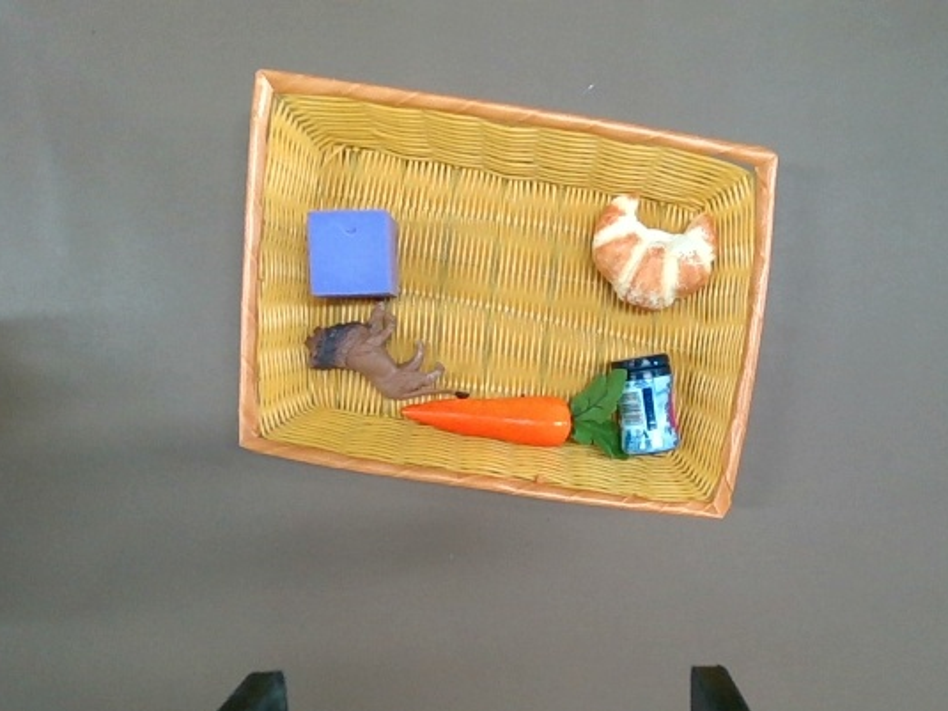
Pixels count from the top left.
**Question:** I'm about to grab the yellow-orange basket. How wide is it, in centimetres? Reply in plain English.
**Answer:** The physical width of the yellow-orange basket comes out to 39.7 cm.

